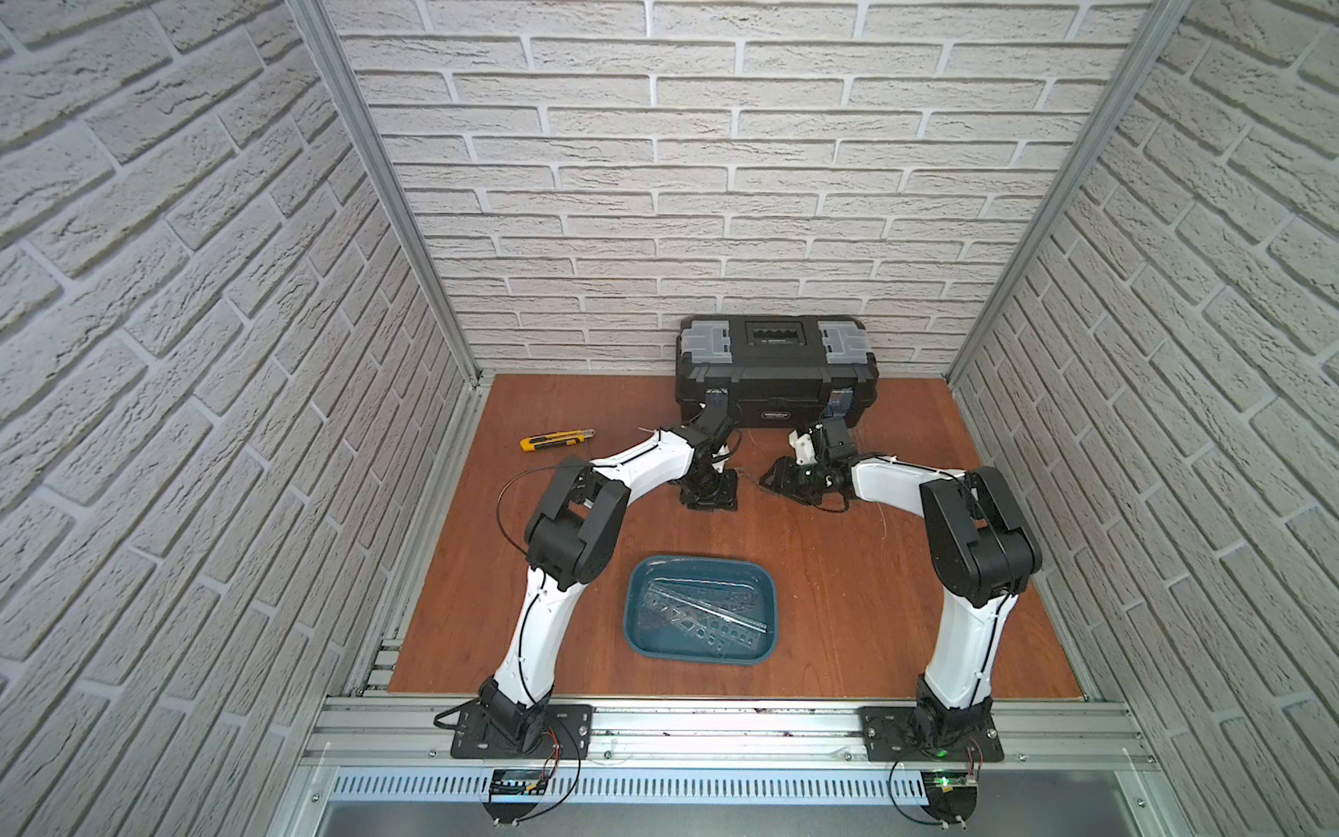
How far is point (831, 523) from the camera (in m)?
0.982
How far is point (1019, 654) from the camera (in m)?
0.835
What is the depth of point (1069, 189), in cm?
88.2
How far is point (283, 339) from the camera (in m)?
0.676
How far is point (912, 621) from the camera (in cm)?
86.8
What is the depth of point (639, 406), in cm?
116.8
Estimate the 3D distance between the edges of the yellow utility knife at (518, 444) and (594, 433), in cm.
16.2
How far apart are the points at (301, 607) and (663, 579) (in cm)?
54.1
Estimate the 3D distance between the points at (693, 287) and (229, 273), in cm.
74.5
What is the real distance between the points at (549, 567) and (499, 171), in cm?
70.7
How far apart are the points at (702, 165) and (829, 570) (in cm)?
75.8
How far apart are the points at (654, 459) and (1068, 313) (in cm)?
79.5
